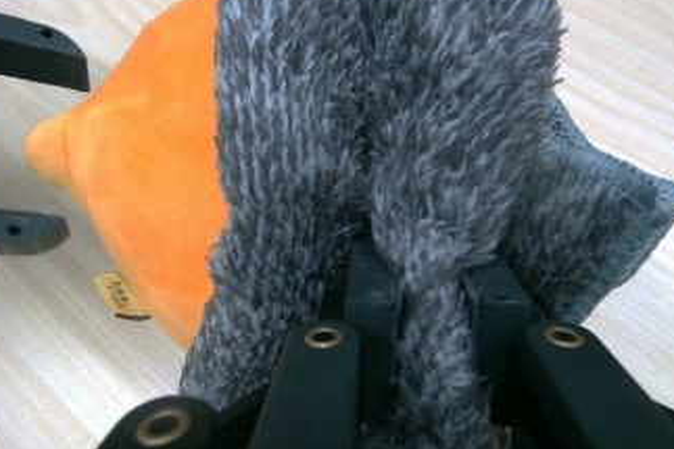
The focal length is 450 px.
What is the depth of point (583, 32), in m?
0.228
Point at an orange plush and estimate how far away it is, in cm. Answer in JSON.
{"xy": [124, 151], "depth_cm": 12.9}
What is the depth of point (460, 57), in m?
0.080
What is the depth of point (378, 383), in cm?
8.0
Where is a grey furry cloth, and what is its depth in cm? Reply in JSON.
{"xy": [399, 136], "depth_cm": 8.7}
